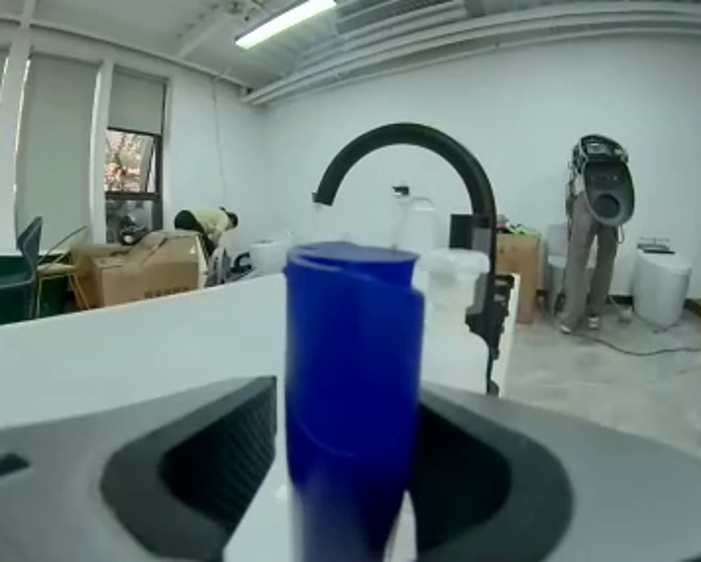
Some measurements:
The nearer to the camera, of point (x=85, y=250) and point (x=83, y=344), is point (x=83, y=344).
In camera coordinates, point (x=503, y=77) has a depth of 2.26 meters.
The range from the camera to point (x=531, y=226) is 2.49 meters.
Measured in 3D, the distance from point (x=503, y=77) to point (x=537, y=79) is 0.32 meters.
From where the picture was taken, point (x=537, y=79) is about 2.12 meters away.
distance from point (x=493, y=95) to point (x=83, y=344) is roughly 3.31 meters
